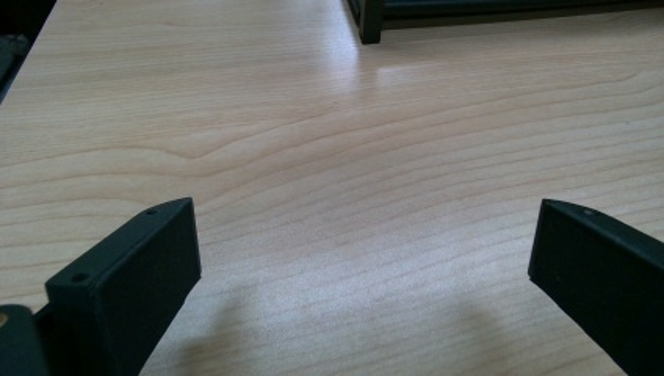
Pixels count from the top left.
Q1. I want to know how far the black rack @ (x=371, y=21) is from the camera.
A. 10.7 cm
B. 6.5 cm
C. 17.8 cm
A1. C

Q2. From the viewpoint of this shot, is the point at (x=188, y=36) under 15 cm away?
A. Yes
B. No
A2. B

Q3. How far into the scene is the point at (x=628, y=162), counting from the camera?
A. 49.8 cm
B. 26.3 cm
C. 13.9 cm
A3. C

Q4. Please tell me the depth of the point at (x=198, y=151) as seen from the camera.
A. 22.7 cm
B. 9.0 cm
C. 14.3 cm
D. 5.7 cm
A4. C

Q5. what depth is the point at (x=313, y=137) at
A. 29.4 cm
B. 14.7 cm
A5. B

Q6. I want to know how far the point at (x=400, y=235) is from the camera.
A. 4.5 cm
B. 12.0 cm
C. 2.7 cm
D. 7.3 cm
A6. B

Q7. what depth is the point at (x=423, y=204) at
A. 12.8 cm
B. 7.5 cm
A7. A

